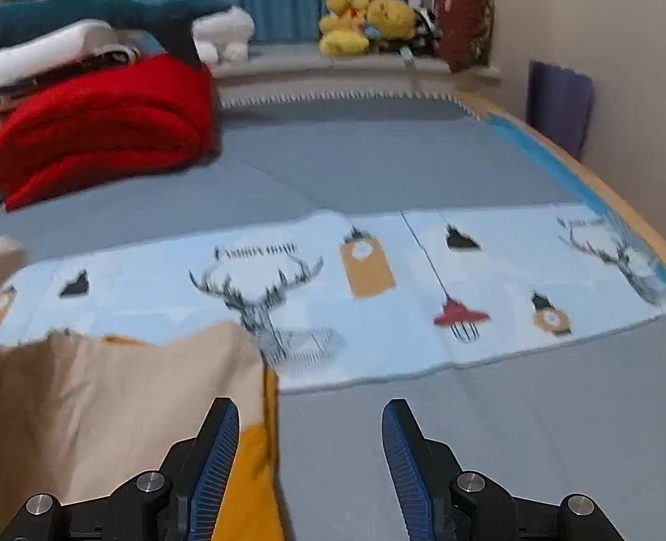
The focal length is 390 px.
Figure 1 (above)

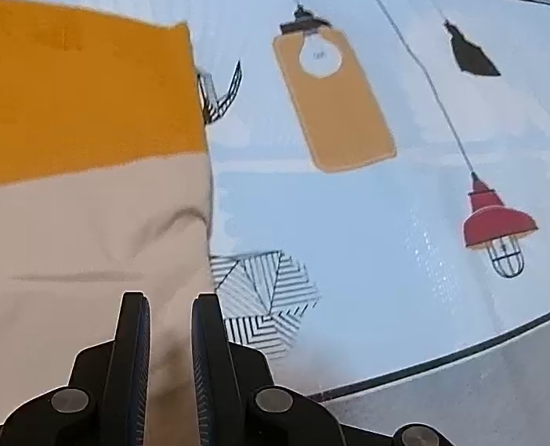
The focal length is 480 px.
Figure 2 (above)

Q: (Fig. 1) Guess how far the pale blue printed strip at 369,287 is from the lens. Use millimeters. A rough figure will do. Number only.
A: 508
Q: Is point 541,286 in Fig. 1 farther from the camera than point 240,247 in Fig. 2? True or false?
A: true
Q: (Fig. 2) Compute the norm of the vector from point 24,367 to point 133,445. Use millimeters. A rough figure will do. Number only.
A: 140
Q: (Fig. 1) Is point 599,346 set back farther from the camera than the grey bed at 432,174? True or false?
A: false
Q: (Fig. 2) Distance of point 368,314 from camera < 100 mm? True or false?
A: false
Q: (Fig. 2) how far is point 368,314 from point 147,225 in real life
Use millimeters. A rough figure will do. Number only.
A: 126
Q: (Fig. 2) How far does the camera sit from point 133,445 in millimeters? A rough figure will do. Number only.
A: 73
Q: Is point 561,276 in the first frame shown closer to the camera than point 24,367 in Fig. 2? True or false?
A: false
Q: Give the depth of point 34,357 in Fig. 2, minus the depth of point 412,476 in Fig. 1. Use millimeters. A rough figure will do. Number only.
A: 108
